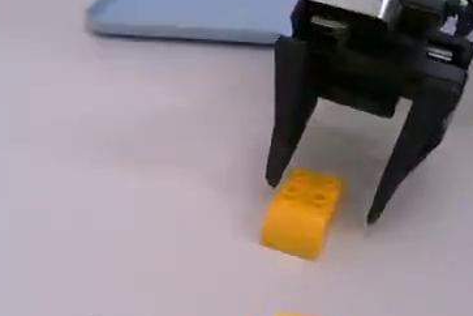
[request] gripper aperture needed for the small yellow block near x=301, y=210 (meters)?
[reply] Probably around 0.033 meters.
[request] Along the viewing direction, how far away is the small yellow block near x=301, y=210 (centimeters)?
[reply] I'd say 26.7 centimeters.
